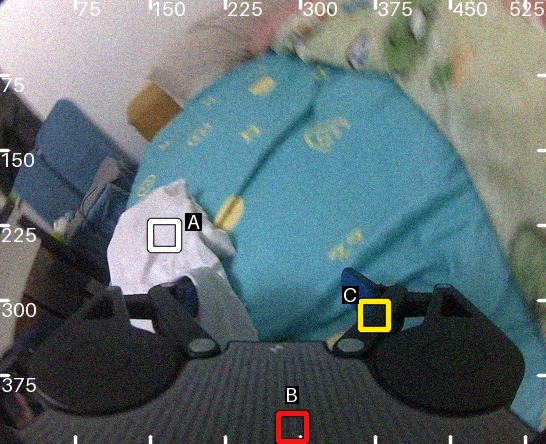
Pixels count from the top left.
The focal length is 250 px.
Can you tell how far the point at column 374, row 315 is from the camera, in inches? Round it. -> 3
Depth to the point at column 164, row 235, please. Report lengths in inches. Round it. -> 12
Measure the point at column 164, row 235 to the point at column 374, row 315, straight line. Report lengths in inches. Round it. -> 12
